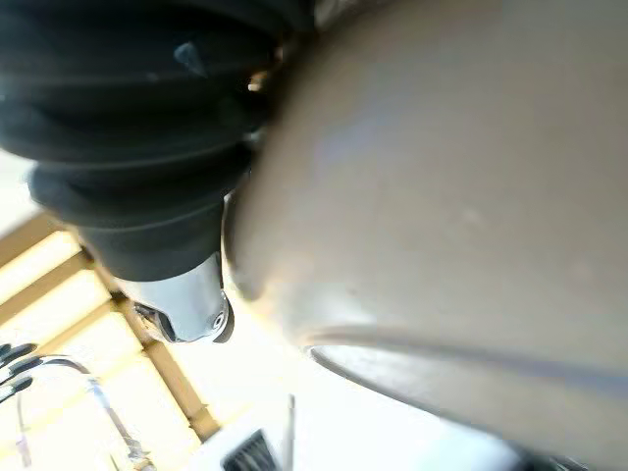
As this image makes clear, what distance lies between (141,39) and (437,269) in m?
0.062

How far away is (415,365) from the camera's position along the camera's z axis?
2.81 inches

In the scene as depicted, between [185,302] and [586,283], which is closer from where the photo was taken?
[586,283]

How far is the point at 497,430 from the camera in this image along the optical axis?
73 millimetres

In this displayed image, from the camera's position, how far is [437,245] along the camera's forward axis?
0.060 meters

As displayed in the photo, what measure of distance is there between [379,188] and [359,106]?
0.016 meters

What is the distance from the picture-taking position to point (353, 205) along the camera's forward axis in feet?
0.212

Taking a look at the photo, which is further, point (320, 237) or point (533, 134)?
point (320, 237)

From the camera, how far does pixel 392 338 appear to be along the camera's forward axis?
71 mm

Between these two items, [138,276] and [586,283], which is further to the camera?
[138,276]

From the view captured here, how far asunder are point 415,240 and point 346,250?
15 millimetres

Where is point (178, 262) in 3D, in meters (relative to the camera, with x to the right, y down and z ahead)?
(-0.030, 0.003, 0.078)

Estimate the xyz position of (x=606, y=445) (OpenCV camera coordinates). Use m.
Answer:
(0.063, 0.040, 0.062)

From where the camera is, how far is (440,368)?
0.227 ft

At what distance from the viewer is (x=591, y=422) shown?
0.200 ft

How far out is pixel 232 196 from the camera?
0.080m

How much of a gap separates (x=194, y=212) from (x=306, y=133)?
0.029 m

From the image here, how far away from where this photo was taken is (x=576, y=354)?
5.5cm

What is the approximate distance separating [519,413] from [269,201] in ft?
0.236

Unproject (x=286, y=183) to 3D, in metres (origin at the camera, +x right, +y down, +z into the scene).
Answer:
(-0.003, -0.015, 0.069)
